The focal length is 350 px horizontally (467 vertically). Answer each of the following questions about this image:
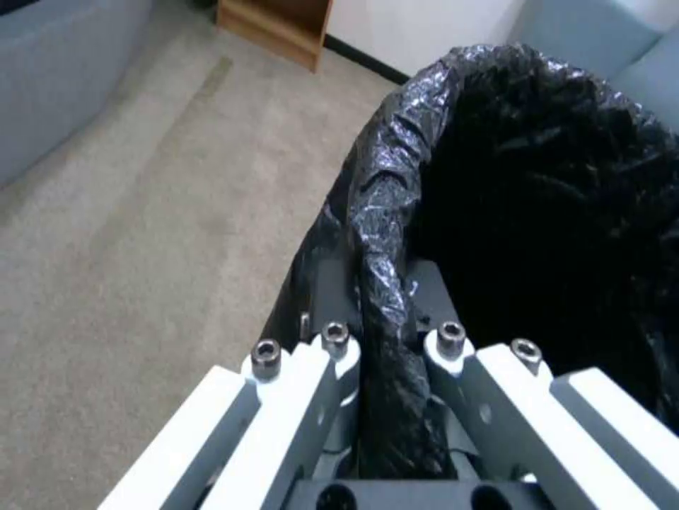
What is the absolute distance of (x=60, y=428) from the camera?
392 mm

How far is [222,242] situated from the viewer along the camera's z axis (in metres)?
0.654

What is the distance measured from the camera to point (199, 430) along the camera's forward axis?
2.67 inches

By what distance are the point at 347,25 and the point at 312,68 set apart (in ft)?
1.136

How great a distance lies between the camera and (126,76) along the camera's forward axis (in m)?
0.856

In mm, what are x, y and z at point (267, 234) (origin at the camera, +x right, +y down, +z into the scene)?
(-153, -31, 717)

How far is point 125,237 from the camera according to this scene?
579 mm

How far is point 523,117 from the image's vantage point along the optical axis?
172 mm

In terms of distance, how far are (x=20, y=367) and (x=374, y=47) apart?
5.152ft

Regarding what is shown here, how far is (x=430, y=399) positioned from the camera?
0.289ft

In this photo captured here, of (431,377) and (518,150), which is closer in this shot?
(431,377)

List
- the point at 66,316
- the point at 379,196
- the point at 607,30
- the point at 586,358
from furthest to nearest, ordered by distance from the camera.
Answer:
the point at 607,30 → the point at 66,316 → the point at 586,358 → the point at 379,196

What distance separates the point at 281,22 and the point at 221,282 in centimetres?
106.6

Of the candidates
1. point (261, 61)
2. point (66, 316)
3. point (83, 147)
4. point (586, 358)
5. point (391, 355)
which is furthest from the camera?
point (261, 61)

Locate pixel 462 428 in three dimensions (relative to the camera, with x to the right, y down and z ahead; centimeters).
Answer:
(3.0, 3.3, 8.6)

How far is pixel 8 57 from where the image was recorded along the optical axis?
48.9 centimetres

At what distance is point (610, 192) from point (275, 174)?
0.739 m

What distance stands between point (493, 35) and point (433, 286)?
1797mm

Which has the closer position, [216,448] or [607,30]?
[216,448]

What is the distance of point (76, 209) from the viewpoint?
0.572 metres

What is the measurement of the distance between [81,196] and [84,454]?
358mm

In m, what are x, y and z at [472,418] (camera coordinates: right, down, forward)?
(0.031, 0.029, 0.082)
